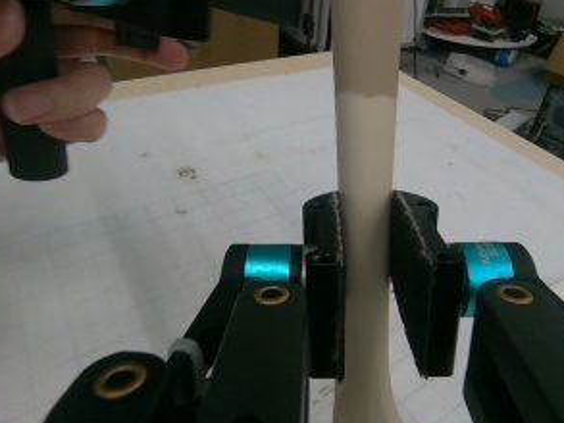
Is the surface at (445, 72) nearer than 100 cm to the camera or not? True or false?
false
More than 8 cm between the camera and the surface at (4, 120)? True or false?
true
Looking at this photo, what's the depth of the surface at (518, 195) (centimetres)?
Its depth is about 38.3 cm.
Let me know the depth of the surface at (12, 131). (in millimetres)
Approximately 194 mm.
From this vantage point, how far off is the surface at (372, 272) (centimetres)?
Depth: 11.0 cm.
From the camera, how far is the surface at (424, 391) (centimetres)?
It's roughly 23.3 cm from the lens.
